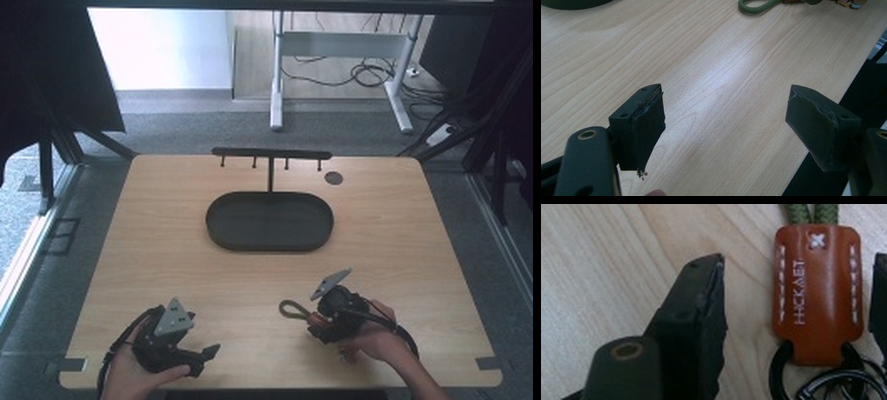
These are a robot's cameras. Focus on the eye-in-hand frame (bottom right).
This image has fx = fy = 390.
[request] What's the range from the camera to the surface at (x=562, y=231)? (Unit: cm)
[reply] 13.1 cm
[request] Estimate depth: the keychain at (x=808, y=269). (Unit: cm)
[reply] 10.5 cm
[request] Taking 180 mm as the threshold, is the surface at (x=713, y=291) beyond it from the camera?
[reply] No
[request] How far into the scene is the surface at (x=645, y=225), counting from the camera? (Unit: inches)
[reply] 5.0 in
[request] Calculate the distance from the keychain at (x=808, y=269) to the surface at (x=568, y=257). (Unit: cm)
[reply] 7.7 cm
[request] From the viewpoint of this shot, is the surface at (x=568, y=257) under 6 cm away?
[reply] No
